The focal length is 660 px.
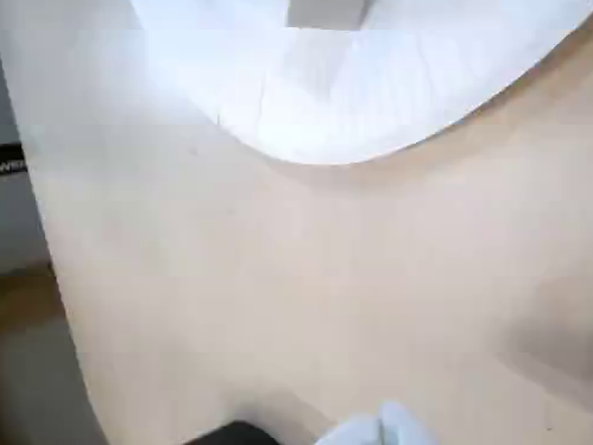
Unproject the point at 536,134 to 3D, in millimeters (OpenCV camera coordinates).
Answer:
(51, -19, 130)

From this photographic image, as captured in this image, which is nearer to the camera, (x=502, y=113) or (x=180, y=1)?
(x=502, y=113)

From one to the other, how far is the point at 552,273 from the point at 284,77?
89mm

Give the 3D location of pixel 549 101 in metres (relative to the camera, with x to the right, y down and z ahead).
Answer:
(0.052, -0.026, 0.126)

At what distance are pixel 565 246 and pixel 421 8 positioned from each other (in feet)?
0.203

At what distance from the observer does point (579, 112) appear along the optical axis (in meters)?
0.121

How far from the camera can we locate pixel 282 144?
18.3 centimetres

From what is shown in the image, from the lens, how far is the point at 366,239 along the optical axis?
0.177m

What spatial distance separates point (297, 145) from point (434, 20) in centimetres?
5.7

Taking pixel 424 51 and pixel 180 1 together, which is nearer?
pixel 424 51

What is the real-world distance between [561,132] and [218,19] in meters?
0.113

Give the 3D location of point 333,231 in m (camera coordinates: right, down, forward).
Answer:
(0.010, 0.003, 0.186)

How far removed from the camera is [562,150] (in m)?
0.127

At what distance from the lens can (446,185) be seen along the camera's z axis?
0.498 feet

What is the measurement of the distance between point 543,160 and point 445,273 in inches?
1.66

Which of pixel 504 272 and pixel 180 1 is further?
pixel 180 1

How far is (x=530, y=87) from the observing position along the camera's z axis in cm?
12.8

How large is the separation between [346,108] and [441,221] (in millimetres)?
37

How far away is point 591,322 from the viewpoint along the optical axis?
0.132 meters

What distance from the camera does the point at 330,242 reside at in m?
0.188

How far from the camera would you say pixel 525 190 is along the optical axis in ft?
0.447
